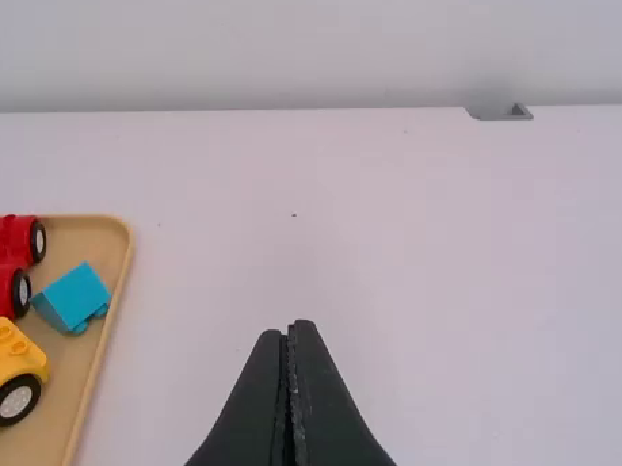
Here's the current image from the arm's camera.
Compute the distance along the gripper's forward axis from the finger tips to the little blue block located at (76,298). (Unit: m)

0.178 meters

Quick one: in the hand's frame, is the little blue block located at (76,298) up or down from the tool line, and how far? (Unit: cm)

14.0 centimeters down

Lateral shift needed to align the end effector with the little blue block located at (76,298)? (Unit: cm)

12.6 centimeters left

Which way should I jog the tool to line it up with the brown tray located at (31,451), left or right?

left

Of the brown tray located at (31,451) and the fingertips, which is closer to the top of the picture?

the fingertips

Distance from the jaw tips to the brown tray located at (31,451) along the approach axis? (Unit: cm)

10.1 centimeters

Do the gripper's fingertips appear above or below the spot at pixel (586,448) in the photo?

above

